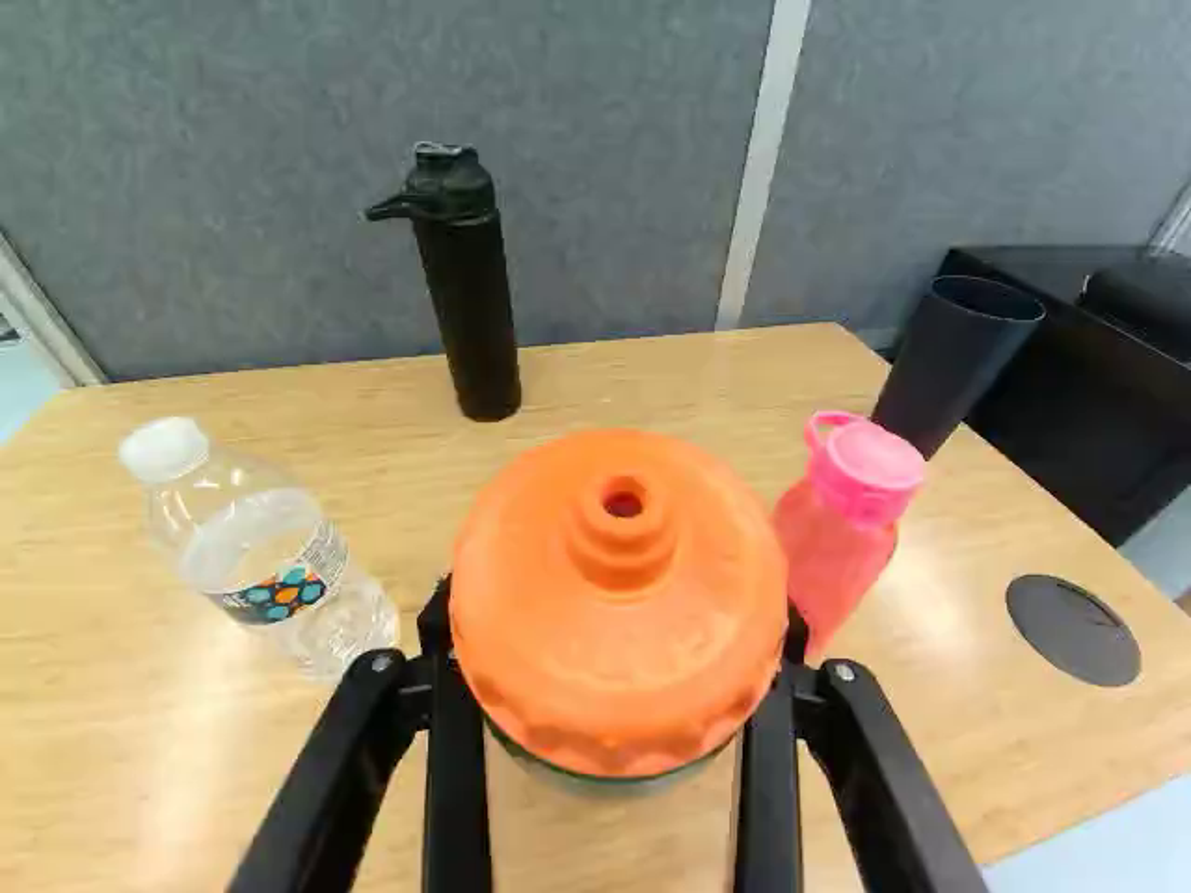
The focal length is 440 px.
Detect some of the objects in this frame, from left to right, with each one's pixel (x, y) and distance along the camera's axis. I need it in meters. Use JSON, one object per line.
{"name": "clear plastic water bottle", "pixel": [237, 529], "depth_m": 0.197}
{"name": "black water bottle", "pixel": [449, 198], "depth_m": 0.345}
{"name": "pink bottle", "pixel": [836, 527], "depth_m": 0.219}
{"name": "black cup", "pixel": [961, 335], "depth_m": 0.361}

